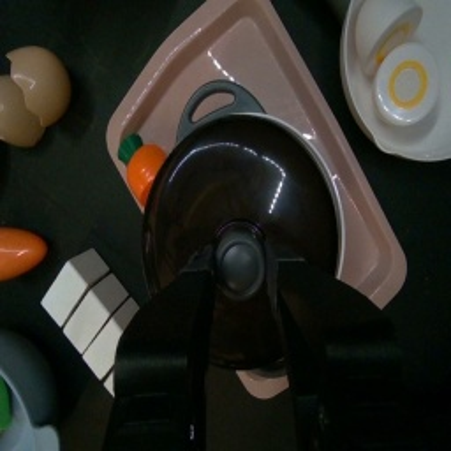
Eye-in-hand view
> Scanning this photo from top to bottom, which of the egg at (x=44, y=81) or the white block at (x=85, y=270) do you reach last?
the white block
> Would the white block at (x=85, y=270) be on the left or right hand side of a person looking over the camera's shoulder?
left
